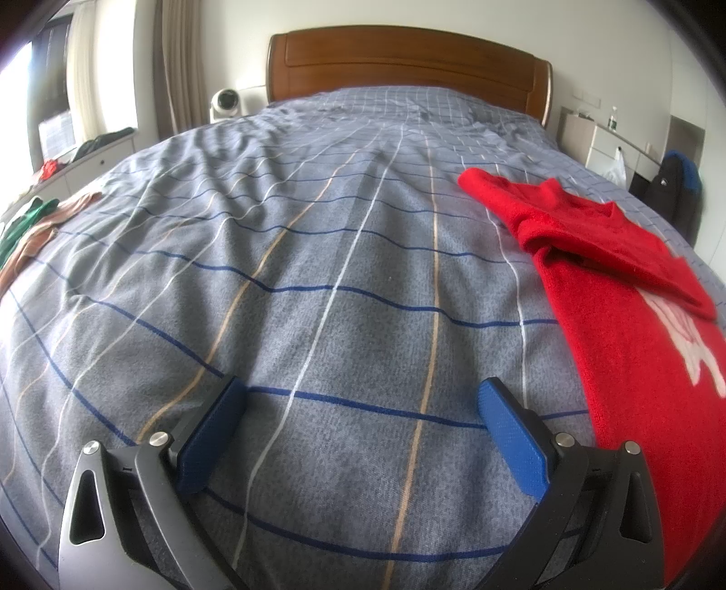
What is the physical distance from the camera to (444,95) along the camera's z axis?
101.1 cm

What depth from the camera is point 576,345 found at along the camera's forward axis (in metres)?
0.099

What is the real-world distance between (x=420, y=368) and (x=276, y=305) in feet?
0.218

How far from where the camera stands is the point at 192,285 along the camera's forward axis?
0.414 ft

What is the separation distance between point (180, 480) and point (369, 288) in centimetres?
10.6

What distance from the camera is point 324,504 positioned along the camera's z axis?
0.206ft

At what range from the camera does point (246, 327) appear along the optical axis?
111 mm

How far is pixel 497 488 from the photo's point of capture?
64mm

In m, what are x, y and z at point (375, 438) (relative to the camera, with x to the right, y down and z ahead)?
(0.005, 0.042, 0.078)

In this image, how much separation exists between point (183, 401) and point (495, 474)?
0.107 metres

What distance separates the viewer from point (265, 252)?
0.150m

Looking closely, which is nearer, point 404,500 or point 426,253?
point 404,500

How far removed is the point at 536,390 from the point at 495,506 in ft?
0.162

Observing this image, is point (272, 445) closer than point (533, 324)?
Yes

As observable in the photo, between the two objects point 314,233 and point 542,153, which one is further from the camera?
point 542,153

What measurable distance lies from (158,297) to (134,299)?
0.68 inches

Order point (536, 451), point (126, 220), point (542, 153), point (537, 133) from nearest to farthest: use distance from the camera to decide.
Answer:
point (536, 451) < point (126, 220) < point (542, 153) < point (537, 133)

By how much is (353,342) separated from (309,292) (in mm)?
35

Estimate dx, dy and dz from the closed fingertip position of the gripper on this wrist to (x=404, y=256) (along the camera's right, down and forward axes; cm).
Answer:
(2.4, -6.0, 2.0)

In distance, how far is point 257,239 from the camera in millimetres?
161

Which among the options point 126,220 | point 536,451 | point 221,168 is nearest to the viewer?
point 536,451

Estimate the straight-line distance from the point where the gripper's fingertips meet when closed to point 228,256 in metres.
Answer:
0.095

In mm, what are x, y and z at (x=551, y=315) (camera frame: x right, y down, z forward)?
(98, 7, 121)

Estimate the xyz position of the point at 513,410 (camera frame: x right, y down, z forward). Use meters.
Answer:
(0.047, 0.033, 0.073)

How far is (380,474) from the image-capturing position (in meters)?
0.070

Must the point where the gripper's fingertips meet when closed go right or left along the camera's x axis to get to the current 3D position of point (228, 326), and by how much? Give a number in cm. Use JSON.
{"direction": "left", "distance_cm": 5.6}

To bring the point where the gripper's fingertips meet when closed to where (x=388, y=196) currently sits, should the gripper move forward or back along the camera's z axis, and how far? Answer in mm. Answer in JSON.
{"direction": "forward", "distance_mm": 81}
